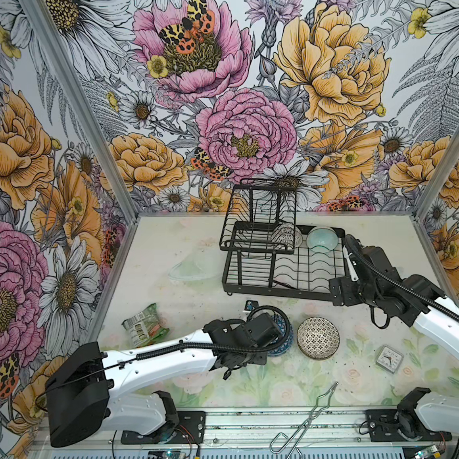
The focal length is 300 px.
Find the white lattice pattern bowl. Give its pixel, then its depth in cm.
(292, 237), 83.3 cm
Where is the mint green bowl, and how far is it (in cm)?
(315, 240), 109.5 cm
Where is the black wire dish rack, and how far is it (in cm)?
(262, 245), 87.0 cm
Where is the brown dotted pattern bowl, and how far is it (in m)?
(318, 338), 0.876 m
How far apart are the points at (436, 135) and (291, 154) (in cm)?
49.2
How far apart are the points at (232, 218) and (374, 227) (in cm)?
63.4
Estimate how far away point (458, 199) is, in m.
1.041
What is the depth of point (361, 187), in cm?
118.7
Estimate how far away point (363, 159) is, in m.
1.088
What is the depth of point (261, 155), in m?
1.070
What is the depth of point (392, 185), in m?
1.176
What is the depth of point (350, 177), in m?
1.136
